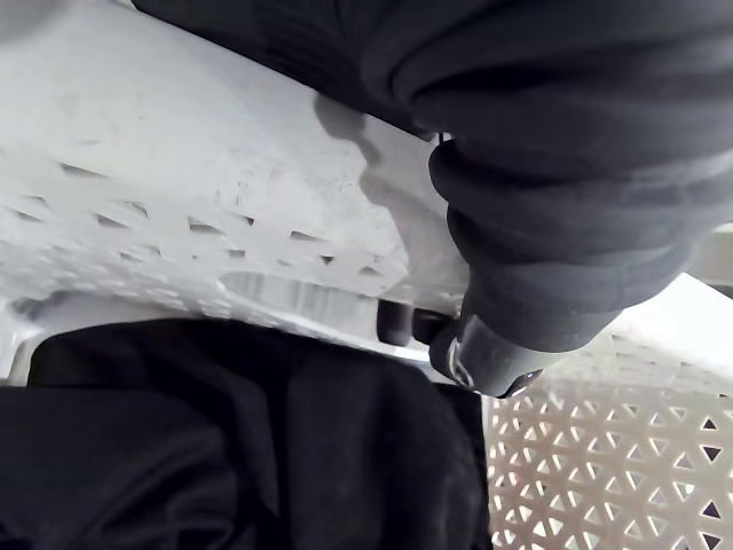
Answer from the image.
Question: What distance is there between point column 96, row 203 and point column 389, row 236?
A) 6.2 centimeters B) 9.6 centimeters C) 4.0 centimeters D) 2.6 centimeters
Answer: A)

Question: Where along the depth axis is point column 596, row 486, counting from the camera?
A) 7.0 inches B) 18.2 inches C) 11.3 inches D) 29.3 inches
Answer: A)

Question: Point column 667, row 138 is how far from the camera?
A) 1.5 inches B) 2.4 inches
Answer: A)

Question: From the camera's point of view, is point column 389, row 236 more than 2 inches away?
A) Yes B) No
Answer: A)

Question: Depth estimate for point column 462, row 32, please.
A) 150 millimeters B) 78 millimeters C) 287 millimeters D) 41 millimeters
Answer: D)

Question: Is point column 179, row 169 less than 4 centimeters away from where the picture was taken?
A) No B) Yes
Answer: A)

